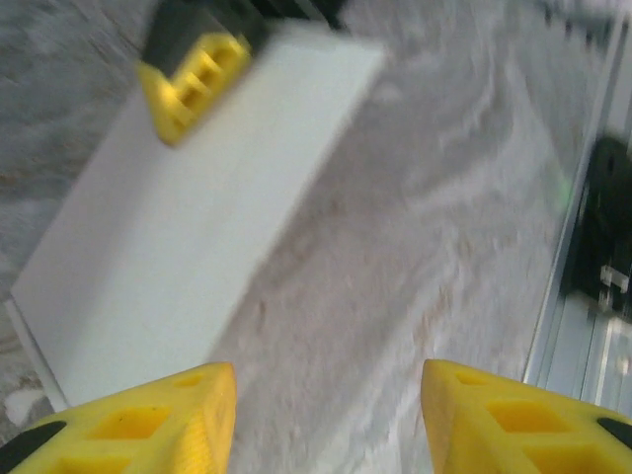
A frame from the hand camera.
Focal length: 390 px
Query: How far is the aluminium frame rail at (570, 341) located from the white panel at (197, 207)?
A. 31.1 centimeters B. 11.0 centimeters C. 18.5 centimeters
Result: A
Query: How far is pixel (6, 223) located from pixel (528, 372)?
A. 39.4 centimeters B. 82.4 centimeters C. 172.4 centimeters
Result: A
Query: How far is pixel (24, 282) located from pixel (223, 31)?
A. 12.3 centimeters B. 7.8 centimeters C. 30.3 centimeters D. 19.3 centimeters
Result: D
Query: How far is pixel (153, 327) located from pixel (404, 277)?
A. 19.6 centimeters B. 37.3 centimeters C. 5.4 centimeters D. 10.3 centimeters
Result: A
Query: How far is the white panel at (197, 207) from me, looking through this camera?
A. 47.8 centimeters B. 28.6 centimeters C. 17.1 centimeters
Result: C
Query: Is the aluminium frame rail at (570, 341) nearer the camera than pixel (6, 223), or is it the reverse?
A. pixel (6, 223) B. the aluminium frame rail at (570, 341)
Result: A
